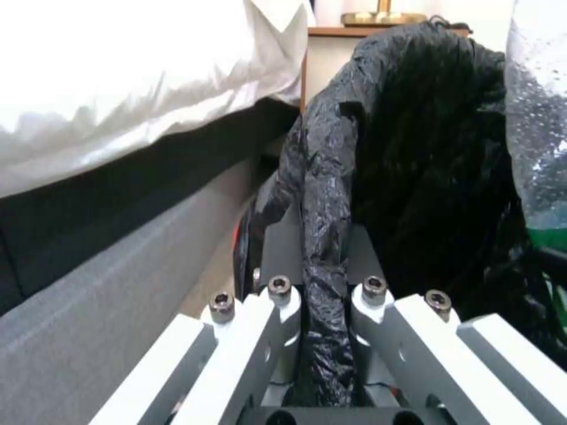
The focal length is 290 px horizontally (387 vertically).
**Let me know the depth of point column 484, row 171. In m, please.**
Around 0.191 m.

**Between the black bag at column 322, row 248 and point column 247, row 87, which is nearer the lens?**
The black bag at column 322, row 248.

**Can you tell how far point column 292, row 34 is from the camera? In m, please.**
Around 0.653 m.

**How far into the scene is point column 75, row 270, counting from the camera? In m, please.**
Around 0.407 m.

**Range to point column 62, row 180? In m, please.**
Around 0.361 m.

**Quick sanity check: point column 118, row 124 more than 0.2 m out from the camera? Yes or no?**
Yes.

